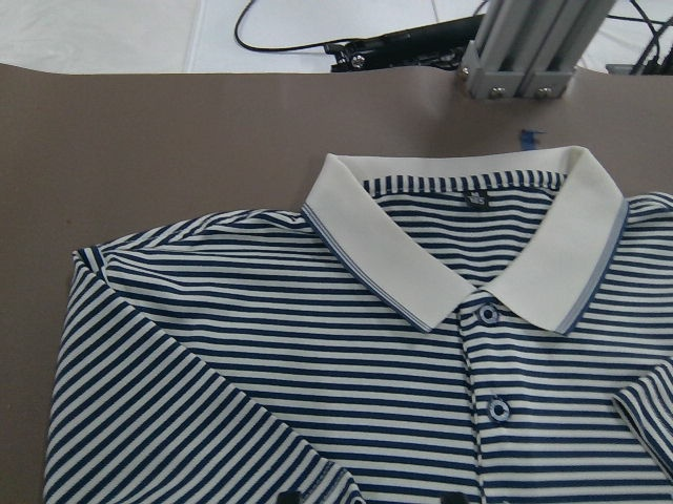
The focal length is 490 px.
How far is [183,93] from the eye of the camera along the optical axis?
1.082 ft

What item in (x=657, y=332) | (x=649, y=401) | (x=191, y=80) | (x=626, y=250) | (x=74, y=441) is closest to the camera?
(x=74, y=441)

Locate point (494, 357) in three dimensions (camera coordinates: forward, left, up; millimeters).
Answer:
(260, -84, -55)

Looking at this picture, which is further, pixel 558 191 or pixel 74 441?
pixel 558 191

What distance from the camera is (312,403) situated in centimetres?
24.4

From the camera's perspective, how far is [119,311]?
0.843ft

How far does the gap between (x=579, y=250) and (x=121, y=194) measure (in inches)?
10.99

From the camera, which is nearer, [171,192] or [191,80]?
[171,192]

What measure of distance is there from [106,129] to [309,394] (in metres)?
0.21

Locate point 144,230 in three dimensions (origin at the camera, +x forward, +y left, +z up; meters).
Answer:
(0.282, 0.111, 0.014)

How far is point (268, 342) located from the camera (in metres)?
0.26

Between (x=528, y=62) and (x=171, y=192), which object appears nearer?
(x=171, y=192)

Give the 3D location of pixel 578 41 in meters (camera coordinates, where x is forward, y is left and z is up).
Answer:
(0.329, -0.163, 0.144)

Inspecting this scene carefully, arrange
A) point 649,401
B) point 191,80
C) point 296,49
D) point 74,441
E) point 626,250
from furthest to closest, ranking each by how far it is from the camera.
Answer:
point 296,49 → point 191,80 → point 626,250 → point 649,401 → point 74,441

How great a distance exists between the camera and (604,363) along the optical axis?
267mm

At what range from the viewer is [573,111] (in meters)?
0.35

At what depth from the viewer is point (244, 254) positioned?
0.28 meters

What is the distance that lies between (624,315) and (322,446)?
0.618 ft

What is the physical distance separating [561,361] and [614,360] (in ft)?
0.10

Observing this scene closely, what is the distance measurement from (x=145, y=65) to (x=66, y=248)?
280 mm

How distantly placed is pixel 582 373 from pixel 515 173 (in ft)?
0.42

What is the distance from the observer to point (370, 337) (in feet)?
0.86

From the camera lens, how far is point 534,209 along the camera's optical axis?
1.013ft
